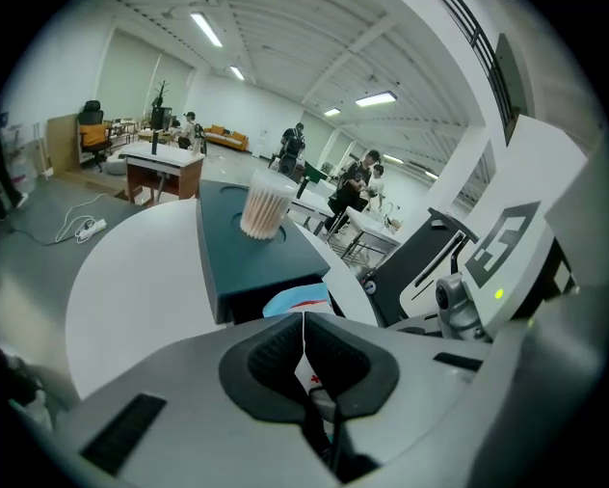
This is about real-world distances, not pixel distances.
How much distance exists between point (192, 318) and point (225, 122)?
6777 mm

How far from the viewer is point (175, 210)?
0.24 meters

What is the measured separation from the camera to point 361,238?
5.045 ft

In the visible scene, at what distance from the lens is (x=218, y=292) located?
0.11 m

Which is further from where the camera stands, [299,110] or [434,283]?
[299,110]

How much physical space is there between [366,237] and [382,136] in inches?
197.61

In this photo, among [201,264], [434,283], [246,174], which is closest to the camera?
[201,264]

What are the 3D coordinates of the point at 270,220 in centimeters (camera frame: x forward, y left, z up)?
(17.2, 4.1, 2.8)

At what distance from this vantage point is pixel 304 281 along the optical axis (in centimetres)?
18.0

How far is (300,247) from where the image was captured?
213 mm

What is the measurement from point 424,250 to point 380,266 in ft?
1.59

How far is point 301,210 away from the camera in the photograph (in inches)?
49.31

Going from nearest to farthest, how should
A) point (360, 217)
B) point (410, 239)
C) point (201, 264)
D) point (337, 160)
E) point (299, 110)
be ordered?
point (201, 264) → point (410, 239) → point (360, 217) → point (299, 110) → point (337, 160)

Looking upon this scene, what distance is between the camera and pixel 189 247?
0.659ft

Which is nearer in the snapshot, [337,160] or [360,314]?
[360,314]

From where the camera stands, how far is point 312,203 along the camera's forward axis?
125.6 centimetres

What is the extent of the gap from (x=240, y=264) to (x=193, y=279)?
0.10 meters

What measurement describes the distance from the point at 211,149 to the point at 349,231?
4.90m

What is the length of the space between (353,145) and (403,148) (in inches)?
78.75

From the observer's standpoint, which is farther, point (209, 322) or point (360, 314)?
point (360, 314)

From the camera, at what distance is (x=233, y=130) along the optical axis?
175.42 inches

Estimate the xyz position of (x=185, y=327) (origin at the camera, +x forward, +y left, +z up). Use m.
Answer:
(0.125, 0.133, -0.094)

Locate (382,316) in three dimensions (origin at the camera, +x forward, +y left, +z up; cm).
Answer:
(130.5, -78.7, -74.3)
